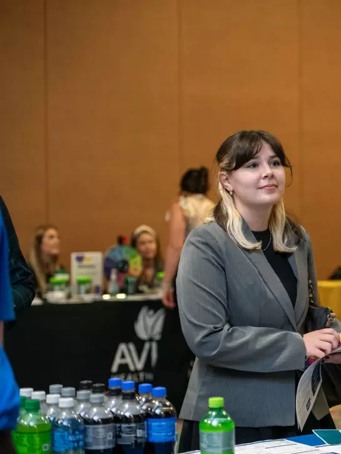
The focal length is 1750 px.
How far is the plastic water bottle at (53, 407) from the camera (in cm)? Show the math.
Opposite edges: (53, 393), (50, 421)
Real size ≈ 7.3 cm
Apparent size = √((53 - 50)² + (421 - 393)²) = 28 px
Depth = focal length · real size / apparent size = 1750 · 7.3 / 28 = 456.2 cm
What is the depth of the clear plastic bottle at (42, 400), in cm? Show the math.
Opposite edges: (41, 390), (41, 412)
Real size ≈ 5.8 cm
Apparent size = 412 - 390 = 22 px
Depth = focal length · real size / apparent size = 1750 · 5.8 / 22 = 461.4 cm
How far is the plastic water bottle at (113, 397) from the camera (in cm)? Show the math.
Opposite edges: (119, 377), (113, 413)
Real size ≈ 9.6 cm
Apparent size = √((119 - 113)² + (413 - 377)²) = 36 px
Depth = focal length · real size / apparent size = 1750 · 9.6 / 36 = 466.7 cm
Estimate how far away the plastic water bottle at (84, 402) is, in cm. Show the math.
Opposite edges: (84, 390), (81, 417)
Real size ≈ 7.3 cm
Apparent size = √((84 - 81)² + (417 - 390)²) = 27 px
Depth = focal length · real size / apparent size = 1750 · 7.3 / 27 = 473.1 cm
